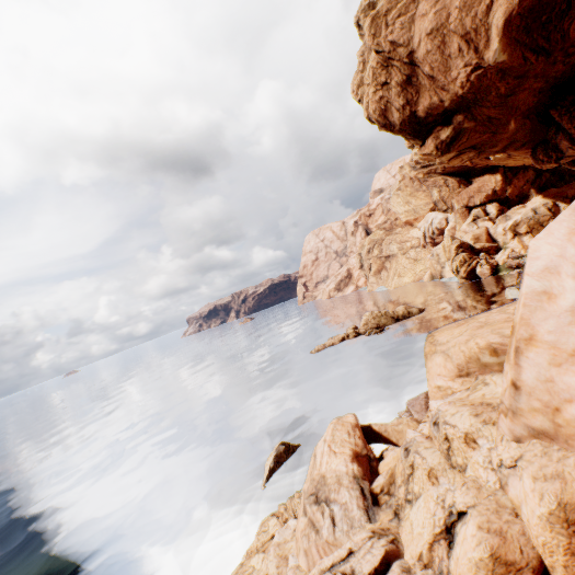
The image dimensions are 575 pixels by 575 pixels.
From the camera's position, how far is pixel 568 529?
16.6 feet

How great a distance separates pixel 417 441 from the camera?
8.81 m

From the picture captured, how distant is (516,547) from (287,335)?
70.1 meters

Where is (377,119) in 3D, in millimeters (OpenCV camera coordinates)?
(9567, -17831, 36291)

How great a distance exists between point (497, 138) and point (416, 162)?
47.5 metres

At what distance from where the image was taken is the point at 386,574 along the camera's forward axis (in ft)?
24.1

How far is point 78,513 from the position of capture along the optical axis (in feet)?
92.8

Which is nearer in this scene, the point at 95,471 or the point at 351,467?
the point at 351,467

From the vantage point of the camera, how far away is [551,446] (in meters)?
5.82

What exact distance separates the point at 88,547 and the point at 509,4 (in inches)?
1776

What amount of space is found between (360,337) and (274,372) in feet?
42.1

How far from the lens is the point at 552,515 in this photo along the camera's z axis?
5186mm

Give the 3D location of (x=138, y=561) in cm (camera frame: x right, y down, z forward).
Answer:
(-787, 1448, 1938)

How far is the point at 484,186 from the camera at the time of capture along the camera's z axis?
213 feet

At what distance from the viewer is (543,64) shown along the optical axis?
84.4 ft

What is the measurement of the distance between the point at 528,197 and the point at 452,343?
6900cm

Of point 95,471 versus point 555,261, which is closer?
point 555,261

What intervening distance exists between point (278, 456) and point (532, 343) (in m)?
21.1

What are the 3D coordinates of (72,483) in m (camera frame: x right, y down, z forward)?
(-20.94, 19.09, 35.55)

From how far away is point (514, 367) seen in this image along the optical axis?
6.12m

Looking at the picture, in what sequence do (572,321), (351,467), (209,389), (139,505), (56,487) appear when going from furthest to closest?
(209,389) → (56,487) → (139,505) → (351,467) → (572,321)

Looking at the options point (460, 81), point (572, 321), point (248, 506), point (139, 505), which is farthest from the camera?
point (460, 81)

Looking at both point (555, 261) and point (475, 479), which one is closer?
point (555, 261)
